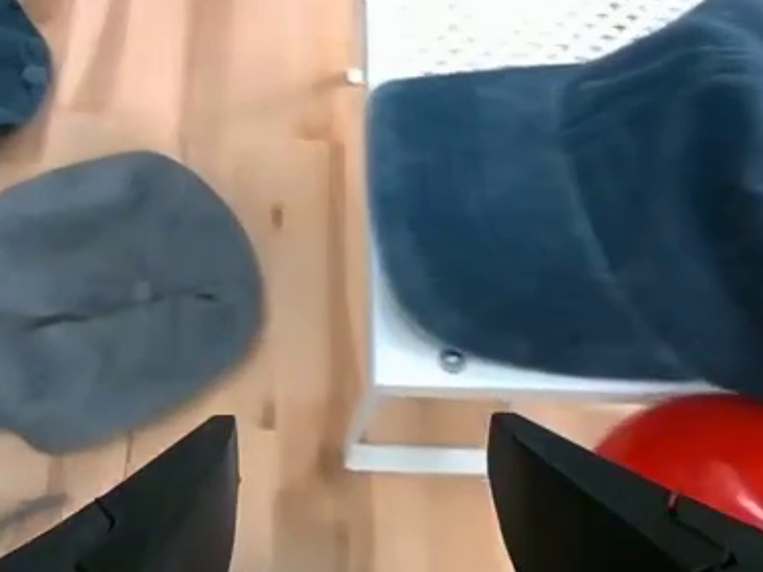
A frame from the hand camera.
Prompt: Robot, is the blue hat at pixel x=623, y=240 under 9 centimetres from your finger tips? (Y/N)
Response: N

